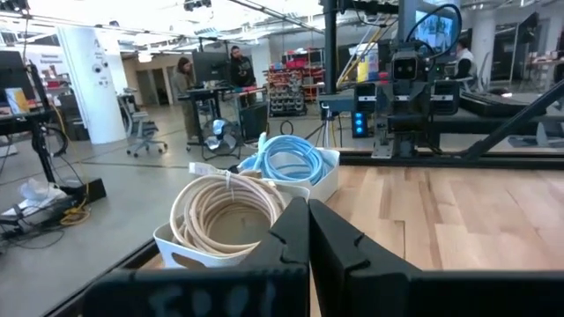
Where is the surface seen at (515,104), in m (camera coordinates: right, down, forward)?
(0.644, -0.162, 0.788)

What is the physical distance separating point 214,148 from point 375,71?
8.476 ft

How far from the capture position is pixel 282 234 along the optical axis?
0.248 feet

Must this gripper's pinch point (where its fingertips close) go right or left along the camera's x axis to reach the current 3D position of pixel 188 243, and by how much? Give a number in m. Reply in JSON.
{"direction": "left", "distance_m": 0.130}

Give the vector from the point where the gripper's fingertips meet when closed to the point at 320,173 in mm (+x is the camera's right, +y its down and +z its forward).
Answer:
(59, 2, 441)

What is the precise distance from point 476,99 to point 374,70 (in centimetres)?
47.7

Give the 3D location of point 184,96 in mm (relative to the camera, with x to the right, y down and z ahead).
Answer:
(-1232, -812, 3516)

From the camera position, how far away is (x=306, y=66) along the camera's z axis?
4507mm

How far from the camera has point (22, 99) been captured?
2577 mm

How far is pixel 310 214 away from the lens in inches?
3.59

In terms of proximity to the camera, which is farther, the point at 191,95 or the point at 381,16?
the point at 191,95

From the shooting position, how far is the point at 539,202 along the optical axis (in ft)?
1.553

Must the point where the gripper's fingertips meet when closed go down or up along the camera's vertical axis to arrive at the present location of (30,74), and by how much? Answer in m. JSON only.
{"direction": "up", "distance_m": 0.810}

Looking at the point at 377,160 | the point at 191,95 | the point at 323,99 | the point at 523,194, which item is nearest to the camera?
the point at 523,194

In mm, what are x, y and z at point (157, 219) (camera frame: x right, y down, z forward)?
(-974, 441, 2179)

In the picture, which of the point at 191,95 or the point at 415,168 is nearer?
the point at 415,168

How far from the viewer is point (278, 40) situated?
4.626 meters

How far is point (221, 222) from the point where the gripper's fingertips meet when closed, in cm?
34.9

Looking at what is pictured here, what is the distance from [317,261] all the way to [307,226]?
0.013 meters

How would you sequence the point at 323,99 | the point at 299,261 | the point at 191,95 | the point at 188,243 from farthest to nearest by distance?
the point at 191,95 > the point at 323,99 > the point at 188,243 > the point at 299,261

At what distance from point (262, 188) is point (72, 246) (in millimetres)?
2200

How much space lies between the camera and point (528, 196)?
0.495 meters

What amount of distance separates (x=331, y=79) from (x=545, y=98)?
69.3cm

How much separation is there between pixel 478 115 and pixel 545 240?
0.552 metres

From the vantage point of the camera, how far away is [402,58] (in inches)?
21.19

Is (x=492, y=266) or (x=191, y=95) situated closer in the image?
(x=492, y=266)

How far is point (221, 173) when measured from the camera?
0.440 meters
